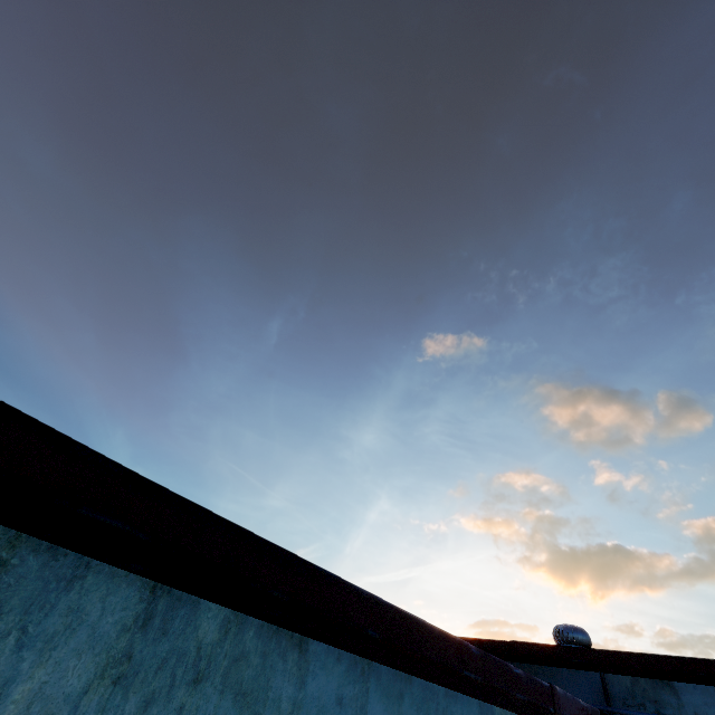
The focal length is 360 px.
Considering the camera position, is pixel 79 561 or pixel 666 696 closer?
pixel 79 561

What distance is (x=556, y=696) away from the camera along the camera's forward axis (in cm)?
317

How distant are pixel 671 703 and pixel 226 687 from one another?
21.1 ft

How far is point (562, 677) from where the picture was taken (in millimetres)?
5375

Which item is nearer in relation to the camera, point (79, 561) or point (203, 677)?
point (79, 561)

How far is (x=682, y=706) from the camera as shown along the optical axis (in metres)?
4.53

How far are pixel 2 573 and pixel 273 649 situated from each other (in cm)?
103

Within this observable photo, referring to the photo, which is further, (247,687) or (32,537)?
(247,687)

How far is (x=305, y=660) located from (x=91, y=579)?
101 centimetres

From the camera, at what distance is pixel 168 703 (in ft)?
3.92

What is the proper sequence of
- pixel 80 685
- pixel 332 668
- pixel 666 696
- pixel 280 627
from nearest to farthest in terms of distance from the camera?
1. pixel 80 685
2. pixel 280 627
3. pixel 332 668
4. pixel 666 696

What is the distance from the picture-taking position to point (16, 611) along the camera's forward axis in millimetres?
1011

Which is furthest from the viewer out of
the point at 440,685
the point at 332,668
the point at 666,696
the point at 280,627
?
the point at 666,696

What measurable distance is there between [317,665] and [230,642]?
50 cm

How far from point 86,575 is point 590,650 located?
7.02 metres

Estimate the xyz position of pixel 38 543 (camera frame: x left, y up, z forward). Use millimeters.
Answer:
(974, -568, 1092)

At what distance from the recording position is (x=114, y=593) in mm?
1188

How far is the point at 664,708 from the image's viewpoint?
4.61m

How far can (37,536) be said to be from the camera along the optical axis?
107cm

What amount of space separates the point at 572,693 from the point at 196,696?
258 inches

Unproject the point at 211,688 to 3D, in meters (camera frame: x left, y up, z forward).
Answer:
(0.53, -1.21, 1.30)

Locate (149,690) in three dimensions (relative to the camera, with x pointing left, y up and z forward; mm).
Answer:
(681, -1089, 1168)

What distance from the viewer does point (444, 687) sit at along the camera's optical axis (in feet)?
7.34
